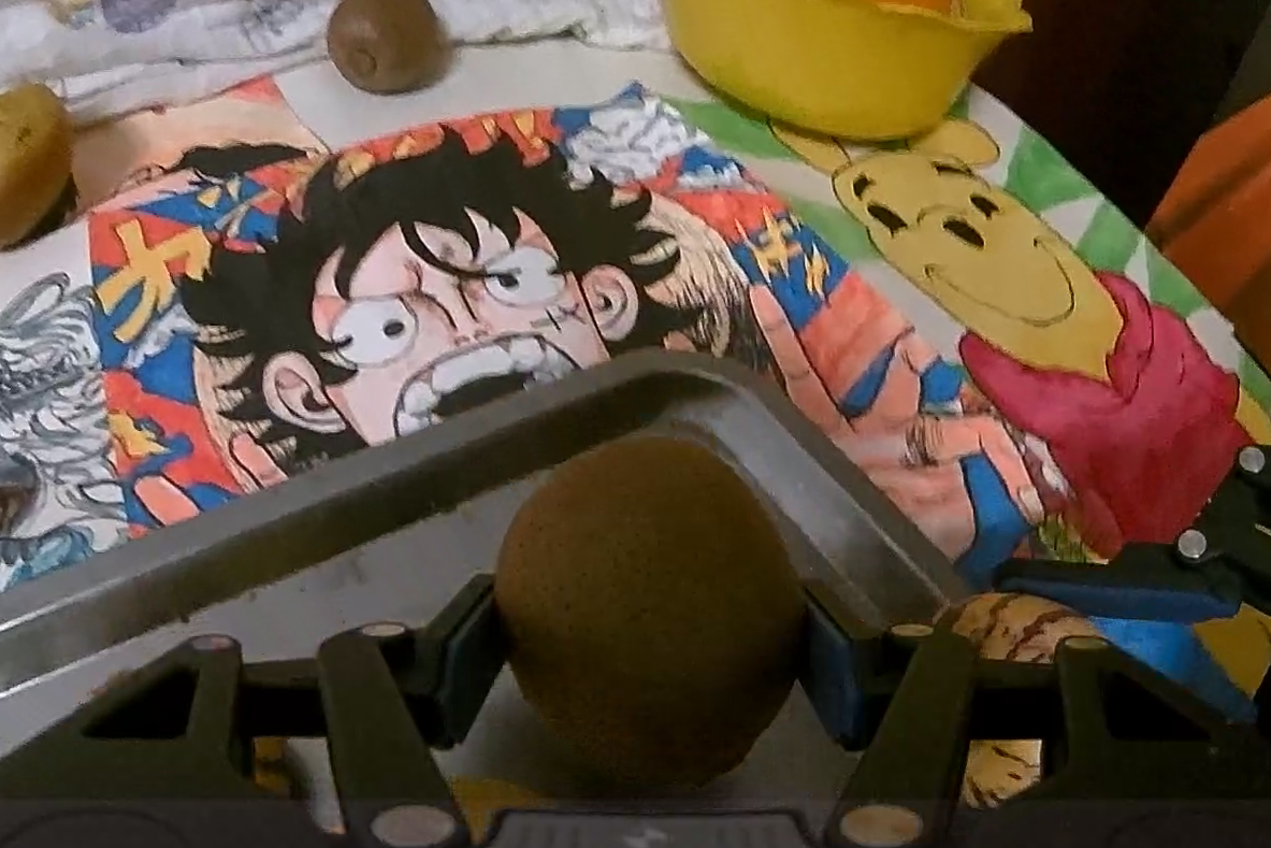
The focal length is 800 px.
Write the position of the yellow-green kiwi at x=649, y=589 relative to the camera as x, y, z, in inches, using the axes x right, y down, z forward.
Answer: (0.0, 1.2, 5.1)
